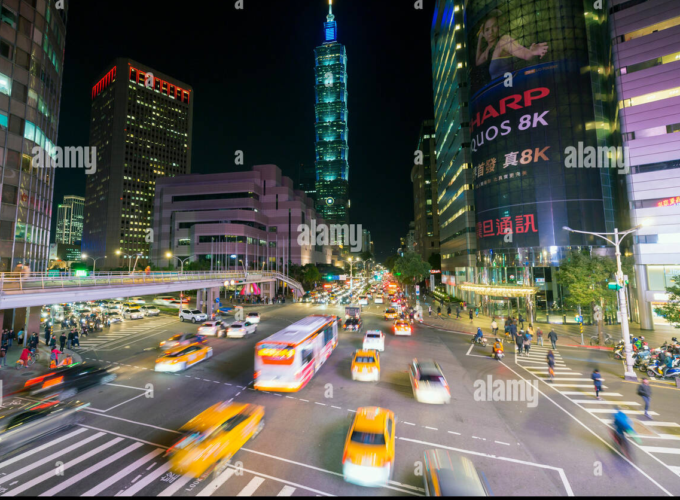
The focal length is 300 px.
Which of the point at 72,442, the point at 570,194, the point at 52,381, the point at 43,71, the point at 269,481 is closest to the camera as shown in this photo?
the point at 269,481

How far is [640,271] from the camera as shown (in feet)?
117

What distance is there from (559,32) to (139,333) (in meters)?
66.7

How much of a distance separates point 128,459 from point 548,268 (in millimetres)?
47552

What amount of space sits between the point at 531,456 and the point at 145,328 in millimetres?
37277

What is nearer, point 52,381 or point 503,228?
point 52,381

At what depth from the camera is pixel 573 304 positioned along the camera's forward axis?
29.6 meters

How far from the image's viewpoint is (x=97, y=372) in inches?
721

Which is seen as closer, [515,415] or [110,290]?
[515,415]

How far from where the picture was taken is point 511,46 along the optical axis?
48.2m

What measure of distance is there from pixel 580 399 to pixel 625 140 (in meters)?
36.3

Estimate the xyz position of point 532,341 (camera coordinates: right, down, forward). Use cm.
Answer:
(1808, 877, 2900)

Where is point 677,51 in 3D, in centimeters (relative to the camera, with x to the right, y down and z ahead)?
(3661, -2144, 3562)

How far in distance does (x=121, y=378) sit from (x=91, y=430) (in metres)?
6.89

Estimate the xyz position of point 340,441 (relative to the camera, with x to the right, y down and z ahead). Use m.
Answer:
(-0.01, 7.25, 11.15)

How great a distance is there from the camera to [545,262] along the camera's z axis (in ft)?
137

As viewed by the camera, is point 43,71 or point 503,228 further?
point 503,228

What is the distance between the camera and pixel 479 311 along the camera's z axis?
154 feet

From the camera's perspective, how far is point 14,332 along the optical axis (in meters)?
26.2

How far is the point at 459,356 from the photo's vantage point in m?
23.8

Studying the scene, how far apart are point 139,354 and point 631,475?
28.2 metres

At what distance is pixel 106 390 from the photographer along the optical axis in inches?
626

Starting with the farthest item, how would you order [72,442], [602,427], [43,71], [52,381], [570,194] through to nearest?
[570,194], [43,71], [52,381], [602,427], [72,442]
